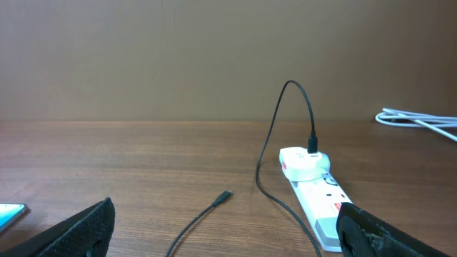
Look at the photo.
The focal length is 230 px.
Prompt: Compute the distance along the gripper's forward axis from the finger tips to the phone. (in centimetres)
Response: 19.0 cm

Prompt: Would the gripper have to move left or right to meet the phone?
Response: Left

